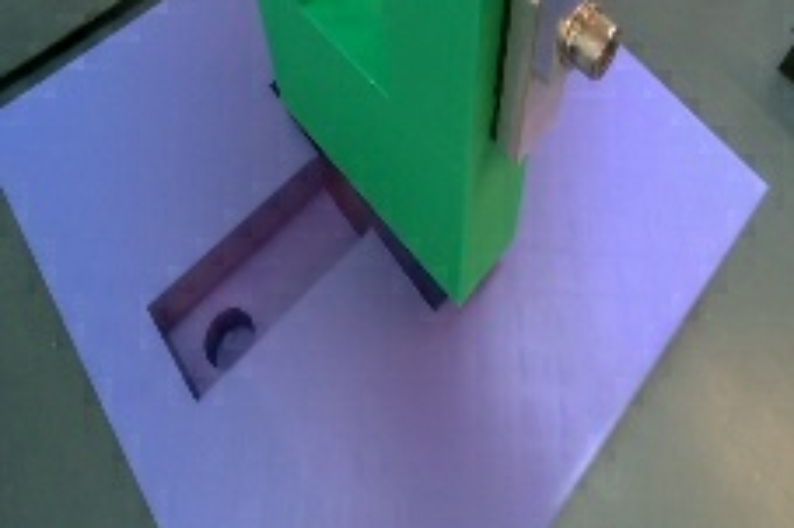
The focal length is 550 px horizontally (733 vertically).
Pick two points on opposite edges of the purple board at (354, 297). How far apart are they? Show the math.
Physical size ≈ 24.4 cm
Opposite edges: (34, 88), (593, 454)
Apparent size = √((593 - 34)² + (454 - 88)²) = 668 px
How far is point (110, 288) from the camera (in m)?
0.194
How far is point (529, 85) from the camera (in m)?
0.121
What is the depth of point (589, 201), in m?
0.219
